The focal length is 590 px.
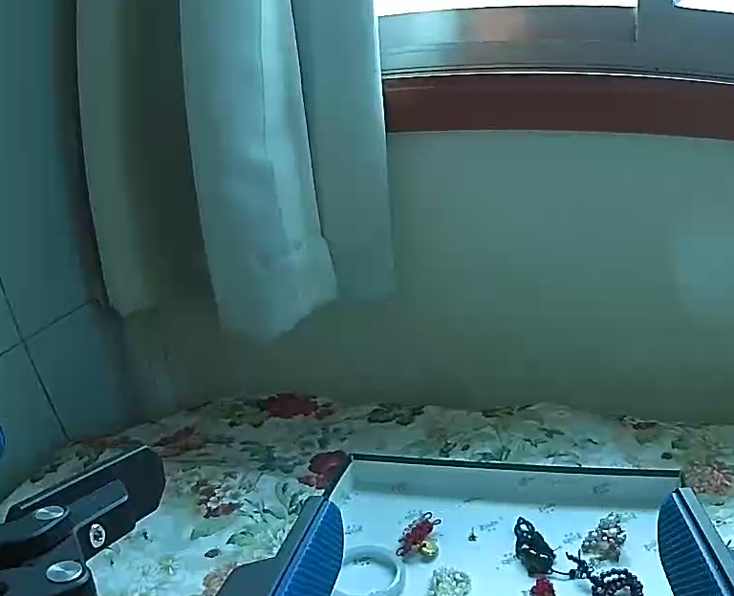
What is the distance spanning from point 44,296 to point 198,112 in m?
0.420

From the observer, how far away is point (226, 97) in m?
0.564

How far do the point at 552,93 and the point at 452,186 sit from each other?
0.170 metres

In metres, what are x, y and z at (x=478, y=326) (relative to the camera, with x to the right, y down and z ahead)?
(0.145, 0.037, 0.760)

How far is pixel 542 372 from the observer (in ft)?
2.452

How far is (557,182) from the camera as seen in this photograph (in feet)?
2.199

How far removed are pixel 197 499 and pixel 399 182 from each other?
1.472 feet

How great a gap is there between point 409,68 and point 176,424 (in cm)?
59.5

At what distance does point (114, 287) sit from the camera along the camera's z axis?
779mm

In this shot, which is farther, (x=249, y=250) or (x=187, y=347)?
(x=187, y=347)

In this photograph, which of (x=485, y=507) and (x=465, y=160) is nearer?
(x=485, y=507)

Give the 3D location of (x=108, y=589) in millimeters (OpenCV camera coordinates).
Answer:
(-260, 260, 469)

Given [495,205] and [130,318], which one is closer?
[495,205]

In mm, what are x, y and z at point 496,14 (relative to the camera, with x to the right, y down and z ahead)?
(165, -412, 764)

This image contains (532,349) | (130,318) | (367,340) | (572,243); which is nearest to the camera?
(572,243)

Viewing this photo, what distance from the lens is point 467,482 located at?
0.541 meters

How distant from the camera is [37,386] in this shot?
0.777 m

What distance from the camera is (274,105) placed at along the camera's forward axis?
59.1cm

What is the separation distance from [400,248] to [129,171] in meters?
0.382

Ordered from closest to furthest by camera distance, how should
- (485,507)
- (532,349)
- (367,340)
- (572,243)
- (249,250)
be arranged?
(485,507), (249,250), (572,243), (532,349), (367,340)

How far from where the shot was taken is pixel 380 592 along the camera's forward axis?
1.398ft

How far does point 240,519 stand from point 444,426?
0.914 feet

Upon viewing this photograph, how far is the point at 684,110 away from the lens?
0.585m
